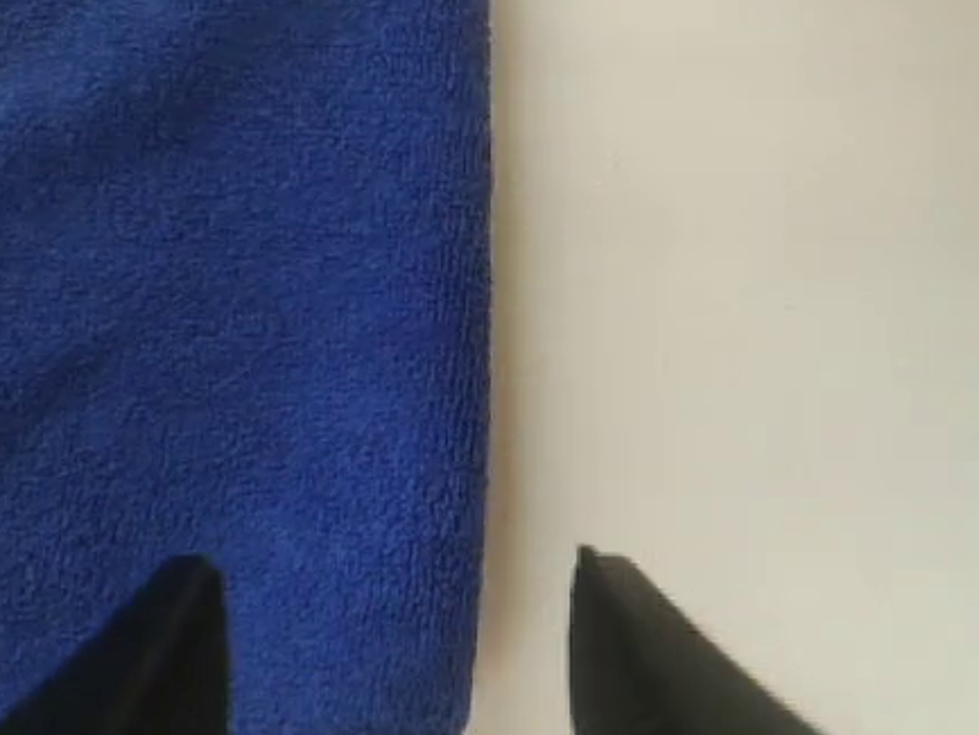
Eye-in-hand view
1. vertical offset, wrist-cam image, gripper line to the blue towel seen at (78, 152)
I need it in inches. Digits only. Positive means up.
1.5
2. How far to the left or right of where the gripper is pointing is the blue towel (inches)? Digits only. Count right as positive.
-1.9
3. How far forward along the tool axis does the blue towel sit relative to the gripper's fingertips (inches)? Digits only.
2.8
